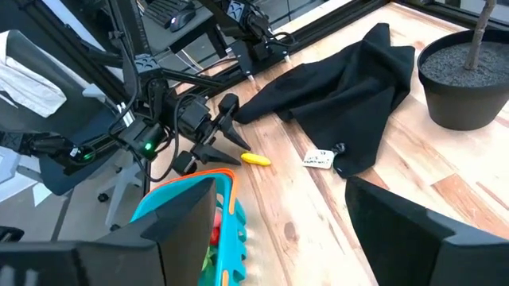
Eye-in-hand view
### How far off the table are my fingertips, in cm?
26.8 centimetres

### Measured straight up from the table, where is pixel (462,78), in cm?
8.3 centimetres

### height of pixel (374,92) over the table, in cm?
1.7 centimetres

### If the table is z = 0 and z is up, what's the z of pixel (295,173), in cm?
0.0 centimetres

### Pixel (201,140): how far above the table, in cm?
6.8 centimetres

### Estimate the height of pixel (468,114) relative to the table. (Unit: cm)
4.5 centimetres

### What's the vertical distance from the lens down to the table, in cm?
35.9 centimetres

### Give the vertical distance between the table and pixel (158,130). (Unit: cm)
11.1 centimetres

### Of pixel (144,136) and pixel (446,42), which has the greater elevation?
pixel (144,136)

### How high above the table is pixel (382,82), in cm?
1.9 centimetres

